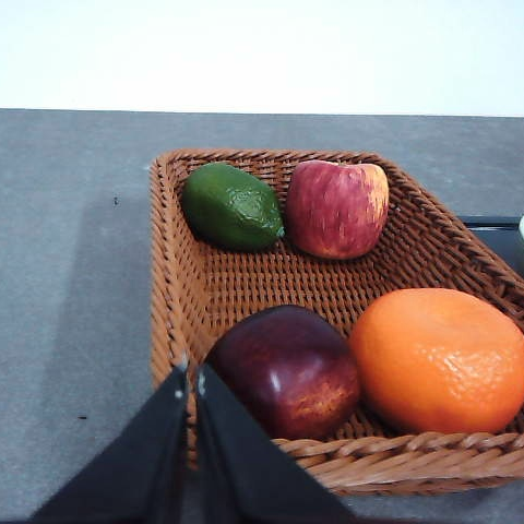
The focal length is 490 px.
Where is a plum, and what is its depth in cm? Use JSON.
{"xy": [286, 370], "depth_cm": 19.8}
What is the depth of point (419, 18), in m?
0.655
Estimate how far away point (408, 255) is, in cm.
34.0
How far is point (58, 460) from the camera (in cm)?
23.6
